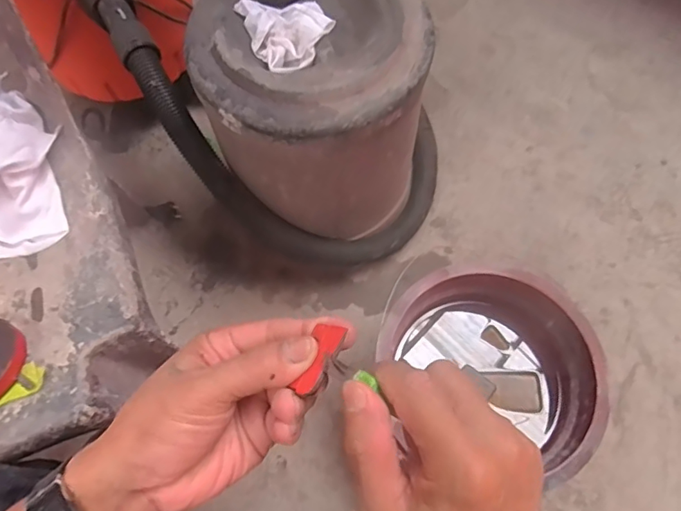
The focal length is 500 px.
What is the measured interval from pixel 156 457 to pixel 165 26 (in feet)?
2.352

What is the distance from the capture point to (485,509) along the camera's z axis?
208 mm

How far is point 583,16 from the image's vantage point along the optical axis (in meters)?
1.072

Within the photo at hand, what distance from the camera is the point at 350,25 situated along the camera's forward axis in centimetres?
63.6

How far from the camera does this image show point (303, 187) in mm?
654

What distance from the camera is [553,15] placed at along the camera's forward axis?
3.521ft

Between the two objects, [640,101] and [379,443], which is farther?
[640,101]

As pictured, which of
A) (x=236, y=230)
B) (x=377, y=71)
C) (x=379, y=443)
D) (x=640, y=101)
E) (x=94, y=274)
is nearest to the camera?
(x=379, y=443)

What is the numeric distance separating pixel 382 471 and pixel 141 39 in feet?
2.175

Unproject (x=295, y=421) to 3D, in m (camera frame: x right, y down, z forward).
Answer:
(-0.021, 0.079, 0.239)

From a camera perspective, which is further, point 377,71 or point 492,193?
point 492,193

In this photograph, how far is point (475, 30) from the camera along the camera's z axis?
41.98 inches

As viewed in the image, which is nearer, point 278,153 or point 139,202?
point 278,153

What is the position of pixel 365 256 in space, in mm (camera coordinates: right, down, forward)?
(40, 1, 799)

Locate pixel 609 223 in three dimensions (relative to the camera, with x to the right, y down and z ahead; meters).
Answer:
(0.487, -0.058, 0.904)

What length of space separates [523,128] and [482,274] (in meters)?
0.451

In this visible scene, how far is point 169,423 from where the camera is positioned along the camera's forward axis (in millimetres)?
244

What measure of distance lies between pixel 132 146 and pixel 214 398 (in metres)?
0.842

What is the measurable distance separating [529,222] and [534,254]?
63 millimetres

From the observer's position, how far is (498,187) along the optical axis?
3.064 ft

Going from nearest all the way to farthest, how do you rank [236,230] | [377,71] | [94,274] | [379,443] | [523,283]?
[379,443] → [94,274] → [377,71] → [523,283] → [236,230]

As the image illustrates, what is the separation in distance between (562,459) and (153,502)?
487 millimetres

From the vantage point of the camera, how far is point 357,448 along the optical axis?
227mm
